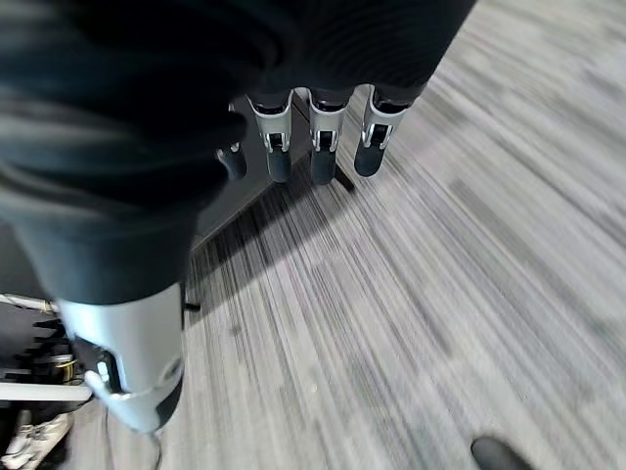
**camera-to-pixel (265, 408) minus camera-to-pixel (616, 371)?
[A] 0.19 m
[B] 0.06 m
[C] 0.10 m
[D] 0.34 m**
D

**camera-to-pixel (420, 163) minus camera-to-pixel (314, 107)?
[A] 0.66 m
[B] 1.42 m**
A

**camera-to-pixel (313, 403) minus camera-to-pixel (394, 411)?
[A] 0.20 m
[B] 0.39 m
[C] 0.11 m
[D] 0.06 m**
C

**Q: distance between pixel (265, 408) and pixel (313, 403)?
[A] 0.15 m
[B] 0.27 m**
A

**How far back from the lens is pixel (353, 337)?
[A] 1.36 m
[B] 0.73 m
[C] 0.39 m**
B

